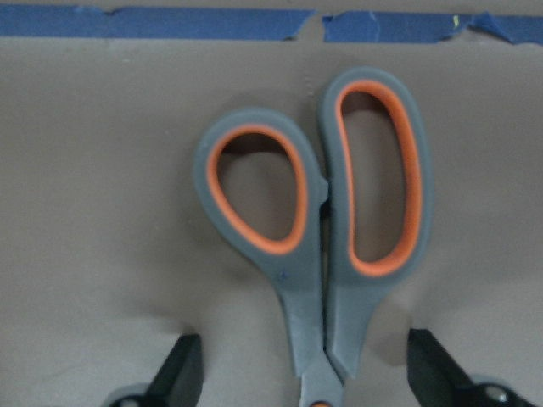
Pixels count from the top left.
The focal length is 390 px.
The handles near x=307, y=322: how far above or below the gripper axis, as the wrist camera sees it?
up by 2.0 centimetres
